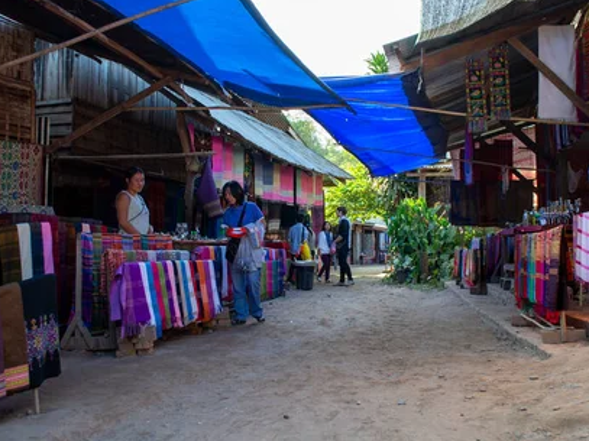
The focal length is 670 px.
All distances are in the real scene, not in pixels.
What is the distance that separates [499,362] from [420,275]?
35.9 ft

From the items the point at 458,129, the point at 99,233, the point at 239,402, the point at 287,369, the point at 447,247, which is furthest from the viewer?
the point at 447,247

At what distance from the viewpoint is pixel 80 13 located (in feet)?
24.8

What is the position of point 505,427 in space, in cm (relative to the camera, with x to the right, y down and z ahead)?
(114, 112, 362)

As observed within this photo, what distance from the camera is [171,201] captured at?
1245 centimetres

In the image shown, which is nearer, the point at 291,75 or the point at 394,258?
the point at 291,75

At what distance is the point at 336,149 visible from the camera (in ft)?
227

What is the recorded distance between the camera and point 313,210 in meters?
19.6

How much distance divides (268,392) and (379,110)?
6.80 meters

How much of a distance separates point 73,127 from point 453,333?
6.07m

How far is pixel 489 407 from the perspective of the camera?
4056 millimetres

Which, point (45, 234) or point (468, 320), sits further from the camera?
point (468, 320)

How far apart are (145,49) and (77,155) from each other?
2218 millimetres

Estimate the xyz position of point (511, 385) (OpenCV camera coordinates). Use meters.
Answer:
(1.49, 1.13, 4.57)

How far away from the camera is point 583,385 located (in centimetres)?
415

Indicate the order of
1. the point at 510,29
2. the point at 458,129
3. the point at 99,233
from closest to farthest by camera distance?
the point at 99,233 → the point at 510,29 → the point at 458,129

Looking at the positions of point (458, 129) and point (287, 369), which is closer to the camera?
point (287, 369)

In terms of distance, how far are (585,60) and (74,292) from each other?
7.04 metres

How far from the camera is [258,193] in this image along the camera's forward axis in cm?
1365

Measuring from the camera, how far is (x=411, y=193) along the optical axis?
87.8 feet

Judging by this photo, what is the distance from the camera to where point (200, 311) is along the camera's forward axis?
7.16 m

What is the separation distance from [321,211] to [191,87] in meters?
8.41

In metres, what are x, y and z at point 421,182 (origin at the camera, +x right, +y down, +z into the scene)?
(4.51, -1.34, 23.47)
